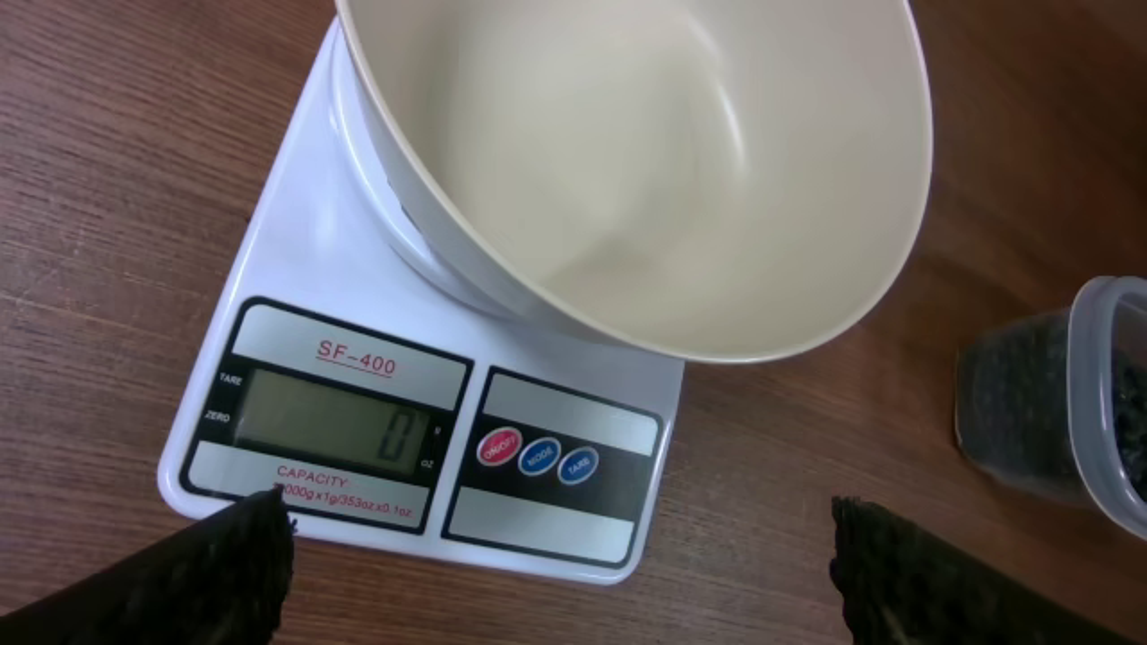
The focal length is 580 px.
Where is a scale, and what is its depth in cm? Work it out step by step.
Location: (456, 430)
Opposite edges: (236, 259), (670, 422)
Apparent span = sqrt((670 - 236)**2 + (422 - 259)**2) = 464 px
True span ~ 14.9 cm
Depth = focal length * true span / apparent span = 580 * 14.9 / 464 = 18.6 cm
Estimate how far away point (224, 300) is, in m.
0.159
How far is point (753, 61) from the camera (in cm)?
20.4
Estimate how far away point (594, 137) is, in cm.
19.8
